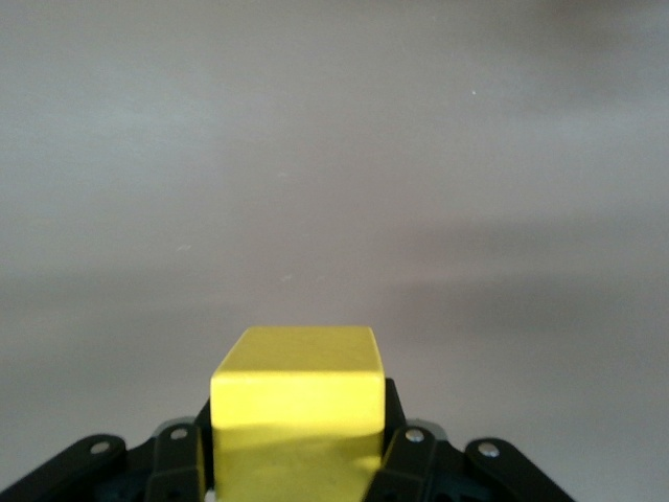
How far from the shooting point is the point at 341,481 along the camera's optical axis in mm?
121

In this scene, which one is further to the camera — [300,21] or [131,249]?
[131,249]

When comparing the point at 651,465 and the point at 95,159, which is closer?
the point at 95,159

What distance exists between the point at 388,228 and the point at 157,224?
202 mm

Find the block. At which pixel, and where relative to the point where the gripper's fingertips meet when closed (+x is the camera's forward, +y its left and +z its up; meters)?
[298,403], offset (-0.044, 0.001, 0.015)

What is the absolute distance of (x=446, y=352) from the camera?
1.224 ft

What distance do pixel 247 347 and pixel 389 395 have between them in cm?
5.3

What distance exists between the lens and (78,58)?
32.7cm

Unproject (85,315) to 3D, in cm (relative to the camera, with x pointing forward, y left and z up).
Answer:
(37.4, 23.5, -5.8)

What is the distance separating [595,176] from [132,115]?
392 millimetres

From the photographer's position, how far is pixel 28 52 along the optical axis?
32.7 centimetres

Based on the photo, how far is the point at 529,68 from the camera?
0.321m

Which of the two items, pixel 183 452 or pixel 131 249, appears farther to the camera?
pixel 131 249

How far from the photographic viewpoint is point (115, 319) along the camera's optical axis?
374 mm

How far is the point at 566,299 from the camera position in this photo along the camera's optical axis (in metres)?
0.360

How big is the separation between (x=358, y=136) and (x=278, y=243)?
113 millimetres

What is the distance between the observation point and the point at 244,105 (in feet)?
1.090

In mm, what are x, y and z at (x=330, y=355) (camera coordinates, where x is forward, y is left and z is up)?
(136, 2, -34)
